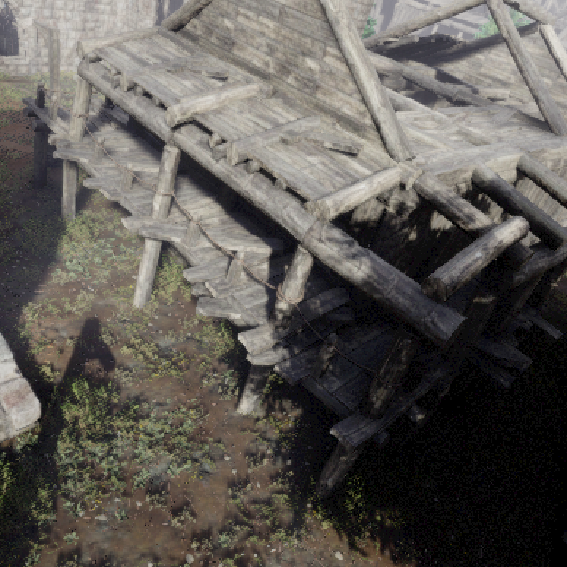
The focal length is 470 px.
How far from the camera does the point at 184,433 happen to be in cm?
986

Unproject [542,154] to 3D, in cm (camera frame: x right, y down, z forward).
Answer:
(699, -352, 1345)

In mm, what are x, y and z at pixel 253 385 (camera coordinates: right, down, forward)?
(-686, 2195, 10046)

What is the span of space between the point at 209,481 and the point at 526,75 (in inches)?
608

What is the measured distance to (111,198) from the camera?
1146cm

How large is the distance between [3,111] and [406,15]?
38444 millimetres

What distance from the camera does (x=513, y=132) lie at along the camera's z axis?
46.7ft

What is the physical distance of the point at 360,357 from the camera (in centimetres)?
940

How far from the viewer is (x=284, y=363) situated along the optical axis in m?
8.80

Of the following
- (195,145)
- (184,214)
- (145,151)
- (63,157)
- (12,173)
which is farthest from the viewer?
(12,173)

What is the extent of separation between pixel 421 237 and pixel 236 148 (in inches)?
182

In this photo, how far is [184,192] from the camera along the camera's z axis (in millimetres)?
12519

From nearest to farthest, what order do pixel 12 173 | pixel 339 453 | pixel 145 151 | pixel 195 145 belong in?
pixel 339 453 < pixel 195 145 < pixel 145 151 < pixel 12 173

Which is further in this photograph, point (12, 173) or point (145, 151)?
point (12, 173)

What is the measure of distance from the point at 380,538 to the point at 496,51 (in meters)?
19.8

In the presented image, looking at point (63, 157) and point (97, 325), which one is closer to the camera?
point (97, 325)

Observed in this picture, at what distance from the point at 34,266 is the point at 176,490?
8038 millimetres

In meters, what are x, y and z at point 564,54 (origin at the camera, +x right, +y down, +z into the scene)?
(10.65, -8.75, 19.02)

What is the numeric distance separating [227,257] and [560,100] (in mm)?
16307

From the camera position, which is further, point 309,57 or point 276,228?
point 276,228

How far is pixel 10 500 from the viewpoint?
7645 mm

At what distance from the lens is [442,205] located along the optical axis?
353 inches

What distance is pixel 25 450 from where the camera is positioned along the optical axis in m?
8.67
